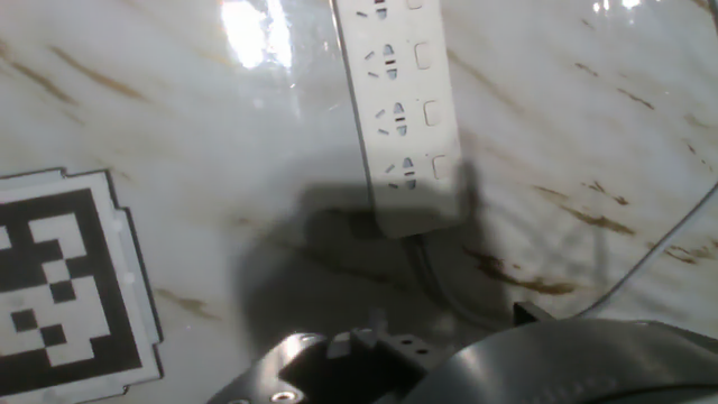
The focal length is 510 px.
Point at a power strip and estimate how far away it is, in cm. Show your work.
Position in the image: (389, 28)
Edge pixels: (358, 120), (454, 106)
Size in pixels = √((454 − 358)² + (120 − 106)²) = 97 px
Actual size ≈ 7.4 cm
Distance from the camera = focal length × actual size ÷ size in pixels = 510 × 7.4 ÷ 97 = 38.9 cm
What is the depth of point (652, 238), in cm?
46.0
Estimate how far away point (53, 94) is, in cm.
37.1
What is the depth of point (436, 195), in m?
0.398
